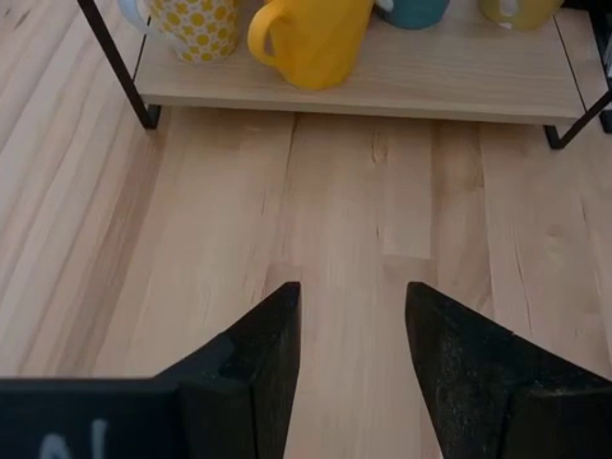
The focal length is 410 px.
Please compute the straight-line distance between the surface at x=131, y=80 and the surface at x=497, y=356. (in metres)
0.360
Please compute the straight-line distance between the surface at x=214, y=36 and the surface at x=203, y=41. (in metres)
0.011
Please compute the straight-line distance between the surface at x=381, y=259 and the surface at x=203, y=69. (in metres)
0.229
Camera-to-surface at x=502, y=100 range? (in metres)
0.369
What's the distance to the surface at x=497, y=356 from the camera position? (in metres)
0.065
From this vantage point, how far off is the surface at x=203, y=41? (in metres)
0.346
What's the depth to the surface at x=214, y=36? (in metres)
0.343
